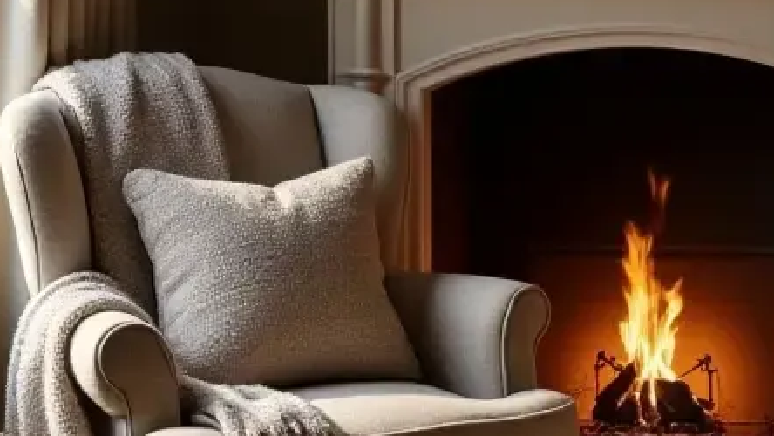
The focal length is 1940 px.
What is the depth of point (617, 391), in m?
4.53
